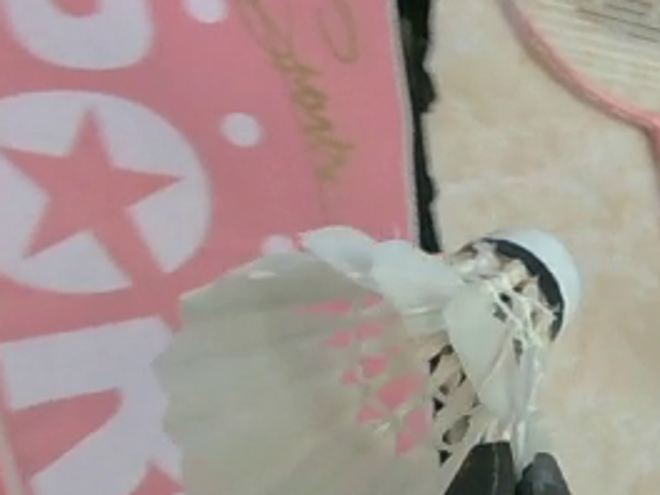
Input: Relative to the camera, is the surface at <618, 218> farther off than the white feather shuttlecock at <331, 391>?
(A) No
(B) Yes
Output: (B) Yes
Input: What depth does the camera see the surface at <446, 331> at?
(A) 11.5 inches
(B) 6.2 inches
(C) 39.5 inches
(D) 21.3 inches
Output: (B) 6.2 inches
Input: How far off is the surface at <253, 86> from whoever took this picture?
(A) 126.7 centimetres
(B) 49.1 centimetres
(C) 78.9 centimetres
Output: (B) 49.1 centimetres
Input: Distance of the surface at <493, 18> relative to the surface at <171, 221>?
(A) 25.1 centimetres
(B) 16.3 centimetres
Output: (A) 25.1 centimetres
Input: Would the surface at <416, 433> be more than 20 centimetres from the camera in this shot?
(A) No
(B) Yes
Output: (A) No
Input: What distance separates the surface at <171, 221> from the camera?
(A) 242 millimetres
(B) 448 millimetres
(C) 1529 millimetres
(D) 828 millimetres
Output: (B) 448 millimetres
